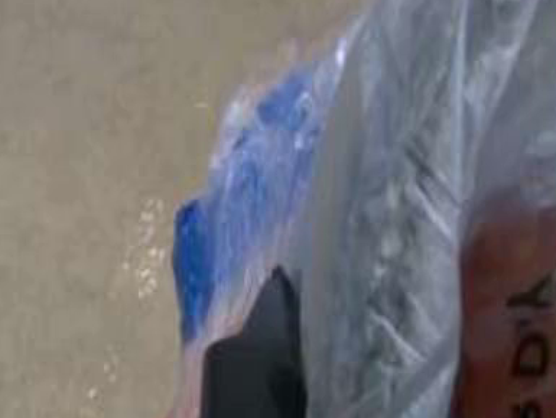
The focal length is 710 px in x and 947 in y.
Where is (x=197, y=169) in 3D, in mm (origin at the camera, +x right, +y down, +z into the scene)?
(-89, -30, 781)

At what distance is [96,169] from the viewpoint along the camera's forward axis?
78.7 centimetres

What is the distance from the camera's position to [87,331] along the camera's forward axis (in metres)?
0.63

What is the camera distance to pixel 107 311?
2.129ft

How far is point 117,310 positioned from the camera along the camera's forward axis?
2.137ft

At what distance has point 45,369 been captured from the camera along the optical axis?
60.5 cm

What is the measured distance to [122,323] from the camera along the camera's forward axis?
2.103 feet

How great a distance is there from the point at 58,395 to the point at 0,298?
0.391 feet

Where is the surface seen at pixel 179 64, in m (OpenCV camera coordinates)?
(-0.127, -0.137, 0.928)

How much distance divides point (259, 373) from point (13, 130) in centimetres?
79.1

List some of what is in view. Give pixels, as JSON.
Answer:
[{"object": "blue band", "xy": [259, 181]}]

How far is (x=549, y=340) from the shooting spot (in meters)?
0.20

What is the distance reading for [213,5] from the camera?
3.359 ft
